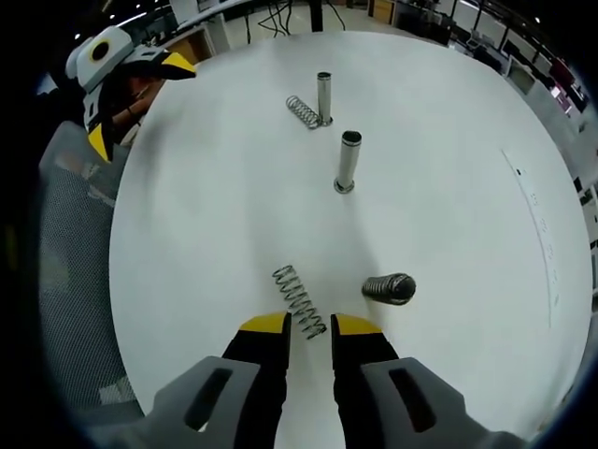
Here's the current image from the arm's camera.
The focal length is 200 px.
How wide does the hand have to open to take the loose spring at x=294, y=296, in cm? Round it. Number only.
2
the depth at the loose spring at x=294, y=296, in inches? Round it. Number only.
5
